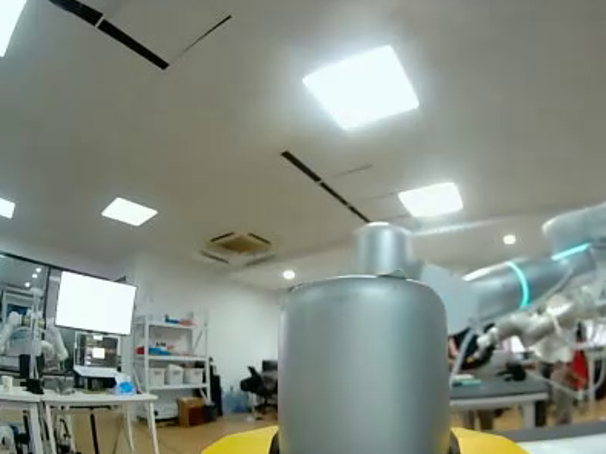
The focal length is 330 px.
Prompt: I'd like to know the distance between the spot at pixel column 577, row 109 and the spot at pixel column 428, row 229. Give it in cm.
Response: 247 centimeters

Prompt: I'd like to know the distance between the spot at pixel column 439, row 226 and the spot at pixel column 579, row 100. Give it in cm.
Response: 249 centimeters

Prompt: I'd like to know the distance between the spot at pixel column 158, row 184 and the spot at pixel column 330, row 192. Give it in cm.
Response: 180 centimeters

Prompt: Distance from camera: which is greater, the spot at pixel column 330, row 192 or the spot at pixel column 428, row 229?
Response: the spot at pixel column 428, row 229

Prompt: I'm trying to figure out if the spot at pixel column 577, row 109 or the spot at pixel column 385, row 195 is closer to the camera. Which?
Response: the spot at pixel column 577, row 109

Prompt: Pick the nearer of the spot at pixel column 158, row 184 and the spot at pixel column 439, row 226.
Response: the spot at pixel column 158, row 184

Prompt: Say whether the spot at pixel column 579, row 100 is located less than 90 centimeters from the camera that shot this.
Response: nope

